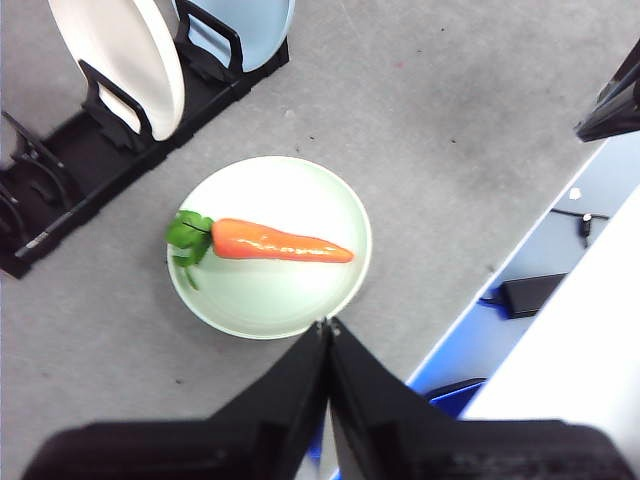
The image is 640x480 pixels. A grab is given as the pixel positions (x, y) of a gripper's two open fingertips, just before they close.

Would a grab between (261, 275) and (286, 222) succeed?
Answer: Yes

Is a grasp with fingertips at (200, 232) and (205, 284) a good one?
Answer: No

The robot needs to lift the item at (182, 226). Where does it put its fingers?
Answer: [[253, 214], [269, 276]]

